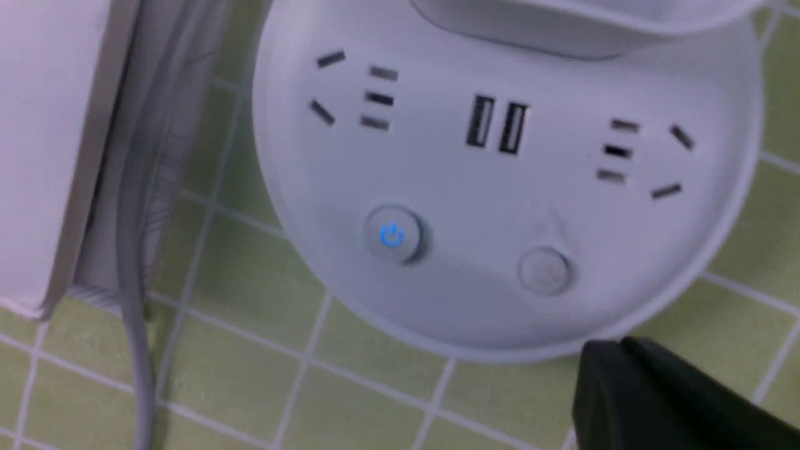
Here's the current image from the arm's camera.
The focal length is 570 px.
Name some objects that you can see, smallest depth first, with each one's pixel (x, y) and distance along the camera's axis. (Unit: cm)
white power strip: [465, 197]; 15.3 cm
gray cable: [151, 126]; 18.1 cm

